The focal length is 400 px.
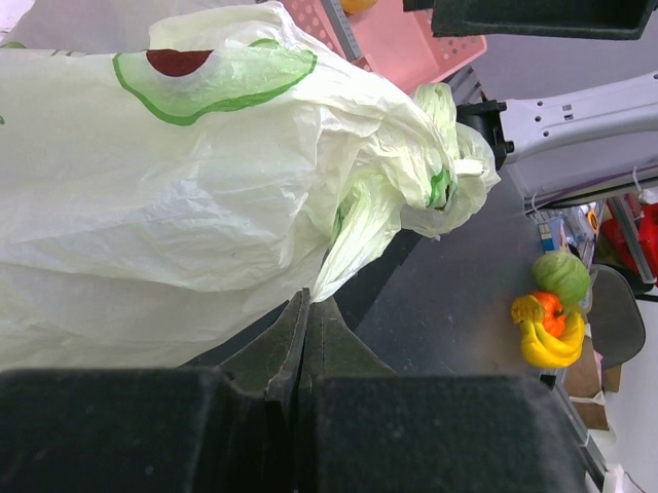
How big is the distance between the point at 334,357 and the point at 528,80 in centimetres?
76.5

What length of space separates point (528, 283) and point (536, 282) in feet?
0.08

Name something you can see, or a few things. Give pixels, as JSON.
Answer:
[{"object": "knot", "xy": [444, 176]}]

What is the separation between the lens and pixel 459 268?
0.62 meters

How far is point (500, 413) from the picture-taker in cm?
3.1

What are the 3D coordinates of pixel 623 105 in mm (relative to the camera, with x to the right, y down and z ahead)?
(298, -149, 406)

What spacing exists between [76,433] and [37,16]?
379 mm

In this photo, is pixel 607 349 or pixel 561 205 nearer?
pixel 561 205

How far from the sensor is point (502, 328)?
2.192ft

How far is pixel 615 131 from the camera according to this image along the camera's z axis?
1.369 ft

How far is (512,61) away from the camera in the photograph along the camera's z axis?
2.241 ft

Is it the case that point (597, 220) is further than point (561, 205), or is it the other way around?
point (597, 220)

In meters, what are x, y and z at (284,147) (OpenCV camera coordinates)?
(-0.017, -0.038, 0.146)

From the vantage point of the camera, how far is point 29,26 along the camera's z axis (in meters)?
0.29

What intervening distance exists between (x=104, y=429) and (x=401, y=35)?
26.82 inches

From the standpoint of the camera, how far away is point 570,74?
0.66 metres

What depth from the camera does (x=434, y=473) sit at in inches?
1.12
